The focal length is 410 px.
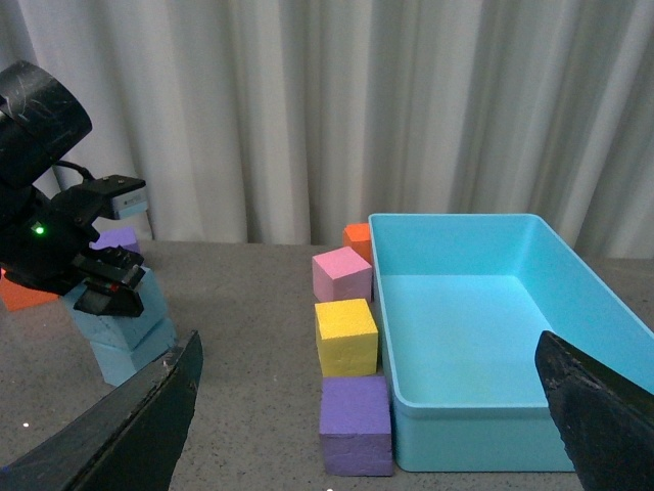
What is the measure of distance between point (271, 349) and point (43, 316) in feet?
1.07

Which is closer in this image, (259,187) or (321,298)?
(321,298)

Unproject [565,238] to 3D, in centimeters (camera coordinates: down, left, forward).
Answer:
(-2.0, -41.2, 70.0)

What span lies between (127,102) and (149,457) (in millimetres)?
680

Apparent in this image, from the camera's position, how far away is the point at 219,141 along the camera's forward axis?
0.64 meters

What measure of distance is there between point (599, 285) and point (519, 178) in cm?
26.4

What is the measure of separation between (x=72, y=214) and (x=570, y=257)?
52.1 centimetres

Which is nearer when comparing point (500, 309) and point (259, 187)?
point (500, 309)

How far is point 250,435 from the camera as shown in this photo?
0.39 metres

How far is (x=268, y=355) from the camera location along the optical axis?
481 millimetres

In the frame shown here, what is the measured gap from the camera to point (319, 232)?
2.453 feet

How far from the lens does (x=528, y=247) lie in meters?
0.59

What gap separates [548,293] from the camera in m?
0.53

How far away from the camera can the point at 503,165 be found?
0.66 meters

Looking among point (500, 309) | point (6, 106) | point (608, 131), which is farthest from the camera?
point (608, 131)

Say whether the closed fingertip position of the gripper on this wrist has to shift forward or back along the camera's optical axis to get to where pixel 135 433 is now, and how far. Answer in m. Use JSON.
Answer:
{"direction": "back", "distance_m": 0.029}

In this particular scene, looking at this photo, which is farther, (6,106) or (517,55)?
(517,55)

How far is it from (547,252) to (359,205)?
0.29 m

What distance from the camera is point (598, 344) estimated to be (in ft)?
1.40

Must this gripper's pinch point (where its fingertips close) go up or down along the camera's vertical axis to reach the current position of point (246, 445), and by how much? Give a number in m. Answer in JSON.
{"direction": "down", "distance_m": 0.161}

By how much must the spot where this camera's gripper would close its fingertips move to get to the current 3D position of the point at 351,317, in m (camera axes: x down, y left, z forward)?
(0.050, -0.018, 0.343)

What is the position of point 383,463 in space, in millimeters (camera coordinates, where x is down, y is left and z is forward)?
(181, -48, 343)

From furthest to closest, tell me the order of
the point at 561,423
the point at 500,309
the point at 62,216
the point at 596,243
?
the point at 596,243 > the point at 500,309 > the point at 62,216 > the point at 561,423

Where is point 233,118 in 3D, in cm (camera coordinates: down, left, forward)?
(-20.8, 14.8, 63.8)

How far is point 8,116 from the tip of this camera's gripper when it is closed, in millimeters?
287

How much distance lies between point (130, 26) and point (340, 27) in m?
0.30

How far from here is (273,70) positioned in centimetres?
57.6
